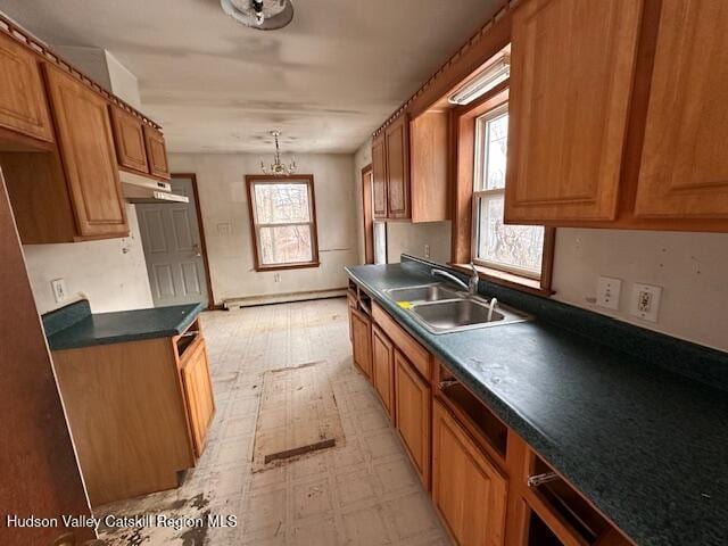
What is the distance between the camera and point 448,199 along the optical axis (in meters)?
2.20

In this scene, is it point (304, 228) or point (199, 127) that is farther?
point (304, 228)

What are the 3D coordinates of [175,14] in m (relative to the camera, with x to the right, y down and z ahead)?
(-0.93, -1.28, 1.48)

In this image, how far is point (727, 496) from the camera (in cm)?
56

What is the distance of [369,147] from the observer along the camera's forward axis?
14.2 ft

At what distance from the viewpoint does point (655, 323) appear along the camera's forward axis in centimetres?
101

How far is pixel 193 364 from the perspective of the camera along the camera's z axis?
1.84 m

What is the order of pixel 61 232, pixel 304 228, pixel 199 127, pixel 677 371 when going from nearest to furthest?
pixel 677 371
pixel 61 232
pixel 199 127
pixel 304 228

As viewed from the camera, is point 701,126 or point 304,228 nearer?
point 701,126

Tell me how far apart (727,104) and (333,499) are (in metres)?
1.99

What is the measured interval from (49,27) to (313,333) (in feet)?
10.5

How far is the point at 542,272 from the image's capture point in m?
1.44

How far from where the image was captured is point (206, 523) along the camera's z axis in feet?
4.85

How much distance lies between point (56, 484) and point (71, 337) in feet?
4.06

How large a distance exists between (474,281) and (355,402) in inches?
52.8

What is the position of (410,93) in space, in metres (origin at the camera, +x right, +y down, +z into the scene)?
(0.41, -1.58, 2.64)

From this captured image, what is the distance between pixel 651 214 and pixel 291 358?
304cm

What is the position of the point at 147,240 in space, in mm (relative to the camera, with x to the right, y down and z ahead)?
(-3255, -487, 4500)

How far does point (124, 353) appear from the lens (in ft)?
4.95

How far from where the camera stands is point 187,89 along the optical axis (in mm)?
2350

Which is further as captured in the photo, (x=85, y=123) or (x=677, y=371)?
(x=85, y=123)

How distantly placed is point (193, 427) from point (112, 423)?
39 centimetres

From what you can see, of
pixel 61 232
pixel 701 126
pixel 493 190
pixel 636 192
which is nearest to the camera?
pixel 701 126
